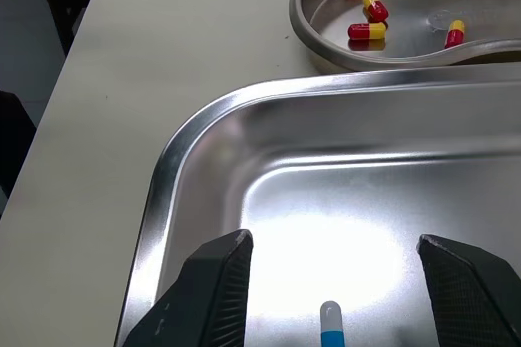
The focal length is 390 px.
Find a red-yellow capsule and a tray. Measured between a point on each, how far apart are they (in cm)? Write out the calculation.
Red-yellow capsule: at (358, 30), depth ≈ 19.2 cm
Tray: at (500, 159), depth ≈ 16.2 cm
Offset across the image ≈ 8.8 cm
Depth offset = 19.2 - 16.2 = 3.0 cm
Total distance = sqrt(offset across the image^2 + depth offset^2) = sqrt(8.8^2 + 3.0^2) = 9.3 cm
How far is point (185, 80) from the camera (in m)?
0.204
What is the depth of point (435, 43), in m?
0.208
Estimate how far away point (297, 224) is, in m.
0.156
